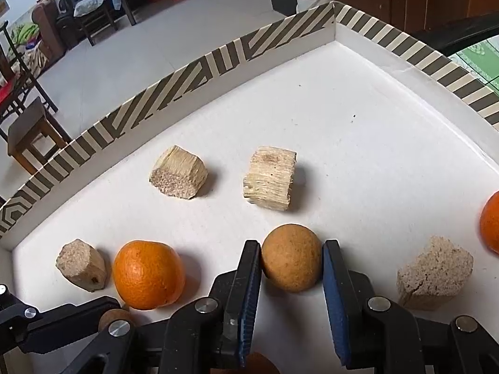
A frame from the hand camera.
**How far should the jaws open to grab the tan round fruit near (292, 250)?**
Approximately 24 millimetres.

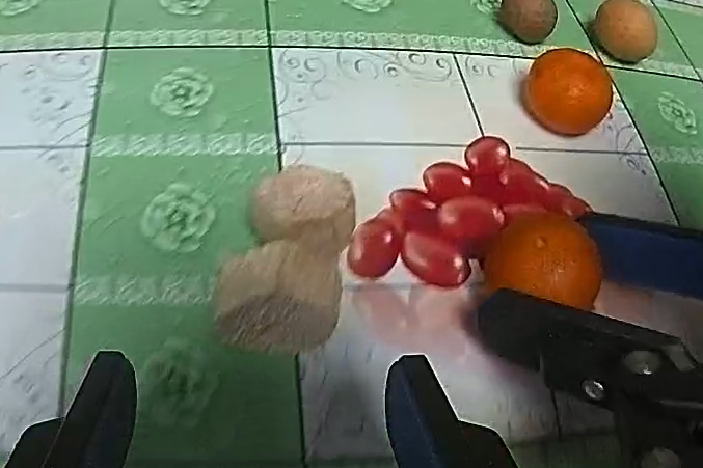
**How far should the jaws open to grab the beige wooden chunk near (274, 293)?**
Approximately 29 millimetres.

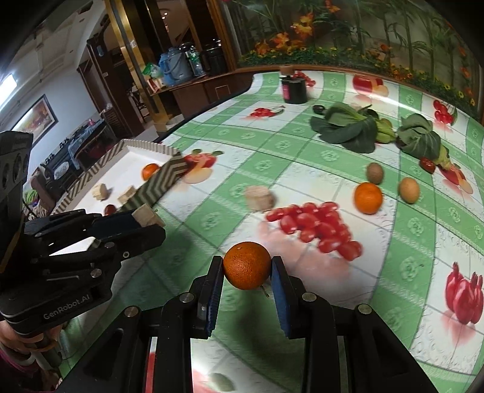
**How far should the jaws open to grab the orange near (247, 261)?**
Approximately 29 millimetres.

